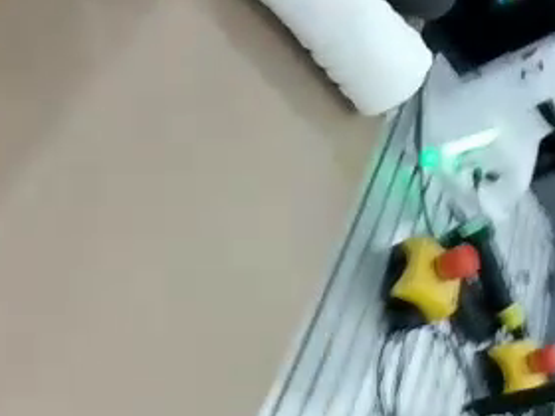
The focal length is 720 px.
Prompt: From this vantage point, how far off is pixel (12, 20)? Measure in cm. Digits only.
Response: 41.6

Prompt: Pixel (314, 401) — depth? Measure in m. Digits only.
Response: 0.700

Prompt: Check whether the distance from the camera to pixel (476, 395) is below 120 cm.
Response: yes

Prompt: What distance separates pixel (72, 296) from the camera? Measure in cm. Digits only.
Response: 38.8

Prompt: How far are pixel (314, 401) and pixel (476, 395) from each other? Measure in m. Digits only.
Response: 0.313

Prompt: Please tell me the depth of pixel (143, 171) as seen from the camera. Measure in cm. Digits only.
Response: 45.1

